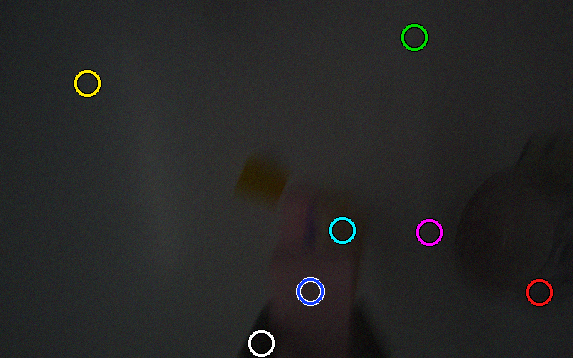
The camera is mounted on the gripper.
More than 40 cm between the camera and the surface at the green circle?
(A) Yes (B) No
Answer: B
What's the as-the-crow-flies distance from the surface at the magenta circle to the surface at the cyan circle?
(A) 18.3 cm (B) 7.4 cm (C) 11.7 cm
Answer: A
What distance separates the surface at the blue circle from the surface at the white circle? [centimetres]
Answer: 2.1 cm.
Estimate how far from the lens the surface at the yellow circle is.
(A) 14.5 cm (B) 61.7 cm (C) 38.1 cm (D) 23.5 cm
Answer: D
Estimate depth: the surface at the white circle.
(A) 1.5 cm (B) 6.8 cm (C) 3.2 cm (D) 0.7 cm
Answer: B
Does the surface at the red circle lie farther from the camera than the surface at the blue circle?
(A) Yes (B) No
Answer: A
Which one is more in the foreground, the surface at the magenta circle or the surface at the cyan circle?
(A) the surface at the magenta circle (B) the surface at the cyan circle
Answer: B
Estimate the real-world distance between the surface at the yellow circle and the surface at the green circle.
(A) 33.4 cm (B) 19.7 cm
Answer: A
